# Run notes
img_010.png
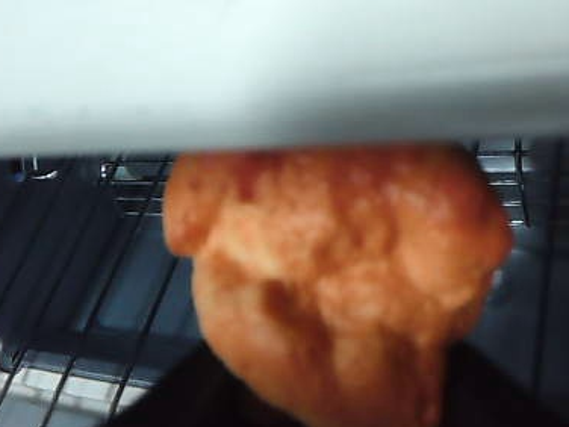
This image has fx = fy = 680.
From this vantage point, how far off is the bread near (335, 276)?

Somewhere near 8.5 cm.

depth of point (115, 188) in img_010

32.2 cm, roughly.

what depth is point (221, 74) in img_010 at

The camera is 6.1 cm from point (221, 74) in img_010.

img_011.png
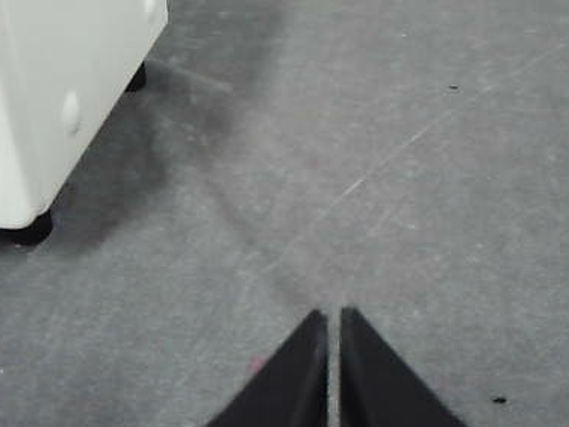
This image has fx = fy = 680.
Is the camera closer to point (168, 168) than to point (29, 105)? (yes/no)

No.

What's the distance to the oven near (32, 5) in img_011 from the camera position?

24.9 cm, roughly.

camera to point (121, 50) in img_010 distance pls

Roughly 6.9 cm.

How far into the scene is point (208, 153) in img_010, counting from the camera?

I'd estimate 9.1 cm.

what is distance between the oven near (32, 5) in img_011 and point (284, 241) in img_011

The distance is about 14.2 cm.

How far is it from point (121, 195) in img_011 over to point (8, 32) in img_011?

Estimated: 11.7 cm.

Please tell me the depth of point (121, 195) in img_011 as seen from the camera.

Roughly 33.7 cm.

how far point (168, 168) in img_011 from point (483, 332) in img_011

roughly 17.8 cm

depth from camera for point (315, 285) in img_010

I'd say 8.5 cm.

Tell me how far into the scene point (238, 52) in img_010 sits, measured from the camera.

It's about 6.2 cm away.

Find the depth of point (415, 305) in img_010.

Somewhere near 8.5 cm.

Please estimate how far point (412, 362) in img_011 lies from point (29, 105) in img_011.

Straight line: 17.2 cm.

